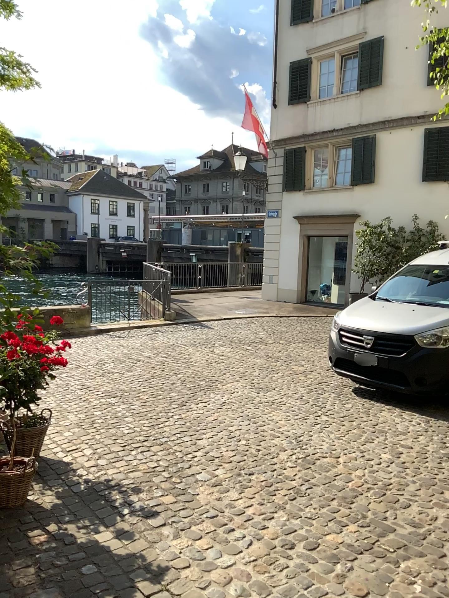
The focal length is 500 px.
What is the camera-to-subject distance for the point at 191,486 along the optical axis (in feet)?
11.0

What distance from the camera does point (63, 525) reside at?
9.41 feet

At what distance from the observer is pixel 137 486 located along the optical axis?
3.35 m

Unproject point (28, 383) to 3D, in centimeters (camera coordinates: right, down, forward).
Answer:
(-126, 55, 318)

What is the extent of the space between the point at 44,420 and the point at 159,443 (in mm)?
1056

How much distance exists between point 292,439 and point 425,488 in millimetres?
1169

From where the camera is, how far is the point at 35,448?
10.8ft

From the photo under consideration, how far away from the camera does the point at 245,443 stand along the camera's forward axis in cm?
411

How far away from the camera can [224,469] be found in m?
3.60

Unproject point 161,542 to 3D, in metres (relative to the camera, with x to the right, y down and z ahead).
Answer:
(-0.35, 1.33, 2.70)

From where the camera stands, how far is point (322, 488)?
131 inches

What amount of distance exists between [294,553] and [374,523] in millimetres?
601

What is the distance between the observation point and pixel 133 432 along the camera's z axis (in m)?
4.34

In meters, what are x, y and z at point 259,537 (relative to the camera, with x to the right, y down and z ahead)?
(0.19, 1.31, 2.71)

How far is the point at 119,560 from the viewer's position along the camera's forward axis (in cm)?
254
